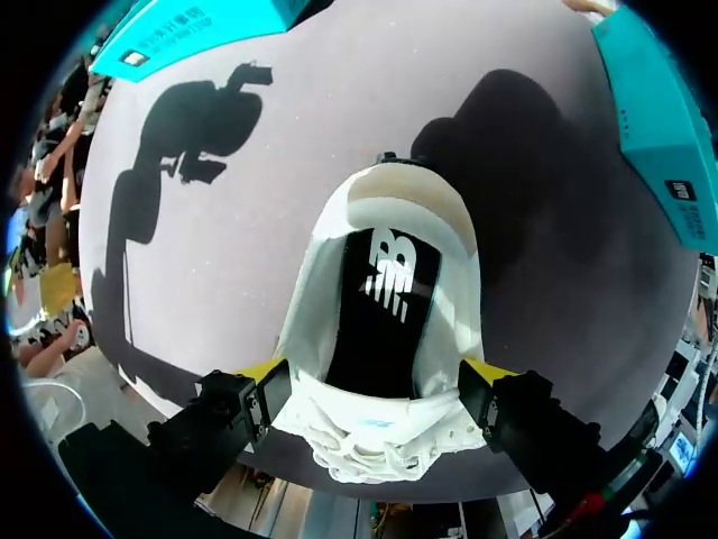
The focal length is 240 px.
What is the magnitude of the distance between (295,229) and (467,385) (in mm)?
165

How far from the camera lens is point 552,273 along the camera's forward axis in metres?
0.180

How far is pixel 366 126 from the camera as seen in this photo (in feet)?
0.530

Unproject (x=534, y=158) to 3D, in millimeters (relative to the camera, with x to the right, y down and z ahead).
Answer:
(143, -105, 157)

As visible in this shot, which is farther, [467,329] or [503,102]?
[503,102]

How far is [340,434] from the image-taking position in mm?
123

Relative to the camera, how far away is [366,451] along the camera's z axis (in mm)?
122

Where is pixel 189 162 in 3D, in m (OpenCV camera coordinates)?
(-0.198, -0.121, 0.171)

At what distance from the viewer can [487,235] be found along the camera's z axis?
17.7 centimetres

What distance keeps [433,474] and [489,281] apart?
30.2 cm

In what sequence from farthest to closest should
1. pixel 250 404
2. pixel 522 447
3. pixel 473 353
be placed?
pixel 473 353 → pixel 250 404 → pixel 522 447

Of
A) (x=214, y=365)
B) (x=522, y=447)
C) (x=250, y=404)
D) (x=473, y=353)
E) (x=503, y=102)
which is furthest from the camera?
(x=214, y=365)

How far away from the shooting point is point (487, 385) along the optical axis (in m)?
0.074

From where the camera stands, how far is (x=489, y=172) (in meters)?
0.164

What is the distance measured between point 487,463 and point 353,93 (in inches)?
19.29

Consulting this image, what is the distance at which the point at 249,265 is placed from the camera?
0.633 ft

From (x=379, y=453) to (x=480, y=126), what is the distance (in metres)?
0.256

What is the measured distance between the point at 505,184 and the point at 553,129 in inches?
3.74

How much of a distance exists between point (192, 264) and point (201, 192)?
0.250ft

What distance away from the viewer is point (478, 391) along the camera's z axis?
0.080 m

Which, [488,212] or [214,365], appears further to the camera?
[214,365]

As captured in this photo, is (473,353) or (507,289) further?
(507,289)

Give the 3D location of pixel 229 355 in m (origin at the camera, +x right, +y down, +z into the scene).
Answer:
(-0.163, 0.089, 0.218)
